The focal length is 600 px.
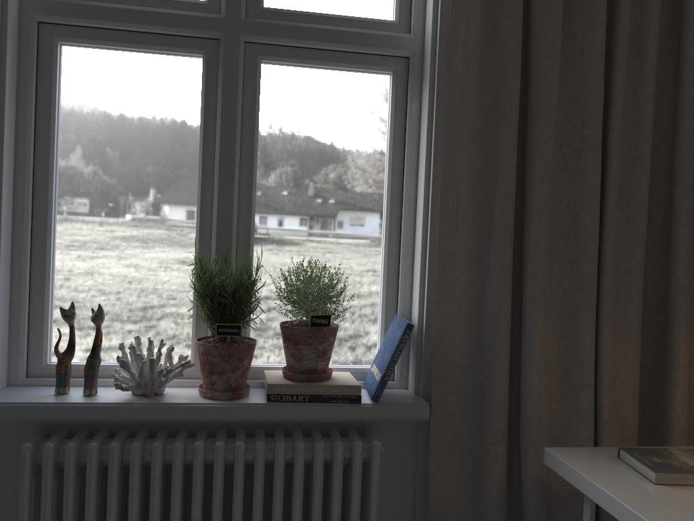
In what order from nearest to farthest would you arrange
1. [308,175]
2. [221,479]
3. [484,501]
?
[221,479] < [484,501] < [308,175]

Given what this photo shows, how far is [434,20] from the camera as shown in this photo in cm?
160

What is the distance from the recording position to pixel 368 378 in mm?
1645

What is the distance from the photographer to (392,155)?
1.69m

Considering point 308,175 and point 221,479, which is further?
point 308,175

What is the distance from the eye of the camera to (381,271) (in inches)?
67.7

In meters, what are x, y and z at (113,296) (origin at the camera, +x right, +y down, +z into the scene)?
(-0.62, 0.10, 1.61)

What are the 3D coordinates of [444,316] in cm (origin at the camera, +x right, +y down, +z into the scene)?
(25, 15, 153)

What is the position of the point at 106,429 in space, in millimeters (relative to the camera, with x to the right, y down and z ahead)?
(-593, 420, 1480)

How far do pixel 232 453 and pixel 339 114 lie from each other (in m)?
0.94

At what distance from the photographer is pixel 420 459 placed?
5.28ft

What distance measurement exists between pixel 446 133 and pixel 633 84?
1.75 ft

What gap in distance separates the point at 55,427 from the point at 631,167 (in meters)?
1.61

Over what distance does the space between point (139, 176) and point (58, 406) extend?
61 centimetres

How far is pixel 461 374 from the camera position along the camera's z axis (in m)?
1.55

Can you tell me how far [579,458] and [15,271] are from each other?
1418 millimetres

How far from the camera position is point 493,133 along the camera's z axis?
59.8 inches

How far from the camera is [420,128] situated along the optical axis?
5.46ft

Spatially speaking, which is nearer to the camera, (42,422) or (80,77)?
(42,422)

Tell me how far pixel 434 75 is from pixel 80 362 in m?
1.21

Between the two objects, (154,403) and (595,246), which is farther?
(595,246)

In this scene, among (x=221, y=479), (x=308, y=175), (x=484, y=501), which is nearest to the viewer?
(x=221, y=479)

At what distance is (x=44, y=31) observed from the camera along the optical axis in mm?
1539
